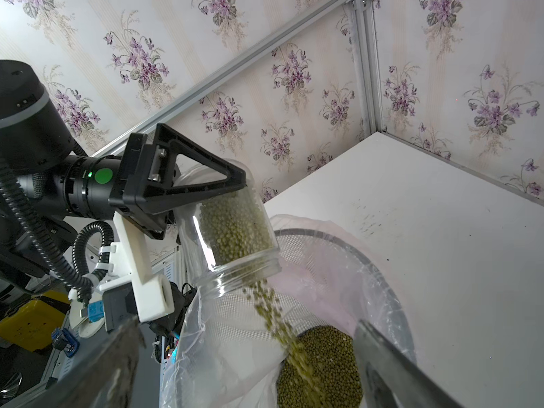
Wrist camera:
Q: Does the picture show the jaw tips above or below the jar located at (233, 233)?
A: below
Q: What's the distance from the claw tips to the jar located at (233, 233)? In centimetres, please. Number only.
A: 10.0
